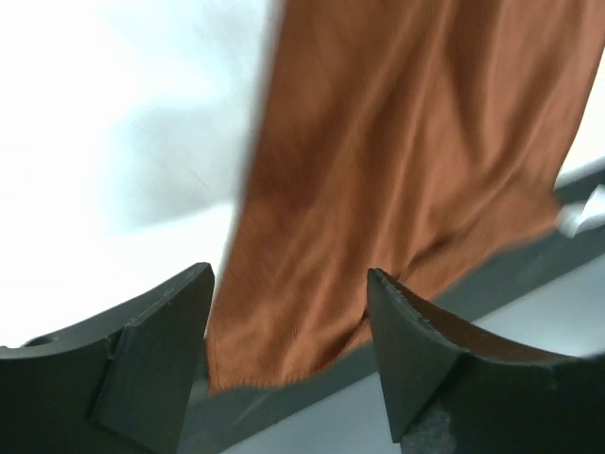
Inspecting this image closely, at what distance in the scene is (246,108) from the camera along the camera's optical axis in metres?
0.165

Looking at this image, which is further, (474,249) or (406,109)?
(474,249)

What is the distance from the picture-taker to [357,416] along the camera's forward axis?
1.169ft

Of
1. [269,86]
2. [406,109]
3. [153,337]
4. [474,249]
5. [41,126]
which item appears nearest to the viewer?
[153,337]

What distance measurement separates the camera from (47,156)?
0.476ft

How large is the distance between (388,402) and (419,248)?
0.538ft

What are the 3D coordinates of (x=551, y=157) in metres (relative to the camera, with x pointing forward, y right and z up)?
(0.265, 0.181, 0.053)

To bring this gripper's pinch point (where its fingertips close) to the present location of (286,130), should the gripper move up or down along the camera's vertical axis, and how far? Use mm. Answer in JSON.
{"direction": "up", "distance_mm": 64}

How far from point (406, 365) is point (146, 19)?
144 millimetres

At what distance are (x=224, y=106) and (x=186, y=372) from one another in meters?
0.108

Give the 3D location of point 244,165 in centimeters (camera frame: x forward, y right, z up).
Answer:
(17.9, -2.7, 3.1)

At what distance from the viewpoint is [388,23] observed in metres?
0.161

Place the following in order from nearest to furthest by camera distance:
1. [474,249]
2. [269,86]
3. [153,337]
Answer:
[153,337], [269,86], [474,249]

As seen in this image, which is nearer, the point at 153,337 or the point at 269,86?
the point at 153,337

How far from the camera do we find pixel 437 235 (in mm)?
258

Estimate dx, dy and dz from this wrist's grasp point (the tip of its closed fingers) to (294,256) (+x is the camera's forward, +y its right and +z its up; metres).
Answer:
(0.067, 0.001, 0.002)

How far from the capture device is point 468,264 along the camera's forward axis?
0.958 ft

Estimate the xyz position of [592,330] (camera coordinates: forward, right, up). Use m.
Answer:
(0.484, 0.384, -0.131)

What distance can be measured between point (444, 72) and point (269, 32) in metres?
0.094

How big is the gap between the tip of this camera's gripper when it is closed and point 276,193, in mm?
54

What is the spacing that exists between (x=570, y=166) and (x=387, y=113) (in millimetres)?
190

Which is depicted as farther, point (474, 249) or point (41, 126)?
point (474, 249)

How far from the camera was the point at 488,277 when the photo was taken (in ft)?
1.043

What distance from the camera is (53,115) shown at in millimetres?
139

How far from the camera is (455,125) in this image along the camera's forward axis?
0.211 meters

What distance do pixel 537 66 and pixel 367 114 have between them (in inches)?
4.50

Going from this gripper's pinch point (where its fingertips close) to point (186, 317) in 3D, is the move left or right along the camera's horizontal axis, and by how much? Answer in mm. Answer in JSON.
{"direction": "left", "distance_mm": 31}
